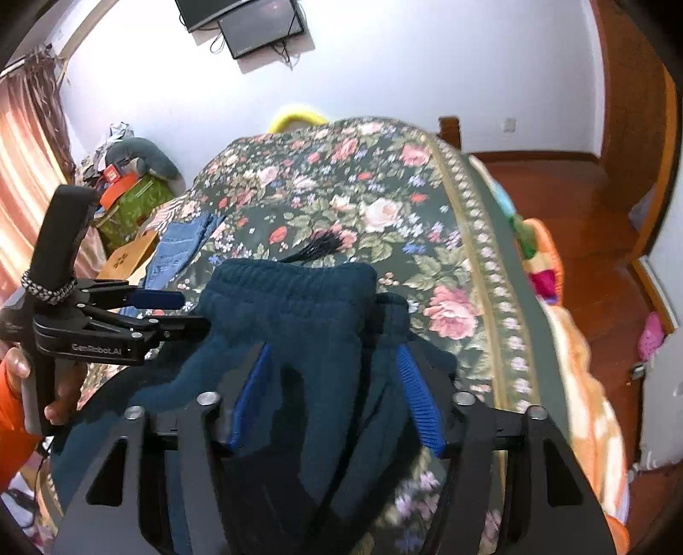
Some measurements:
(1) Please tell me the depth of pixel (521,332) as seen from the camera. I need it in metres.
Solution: I'd estimate 0.181 m.
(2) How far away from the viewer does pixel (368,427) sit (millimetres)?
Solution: Looks like 133 mm.
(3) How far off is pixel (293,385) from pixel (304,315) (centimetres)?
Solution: roughly 4.4 cm
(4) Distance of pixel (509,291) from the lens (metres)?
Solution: The camera is 0.211 m from pixel (509,291).
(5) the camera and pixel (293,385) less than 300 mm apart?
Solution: yes
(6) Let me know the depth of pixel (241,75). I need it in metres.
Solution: 1.033 m or so.
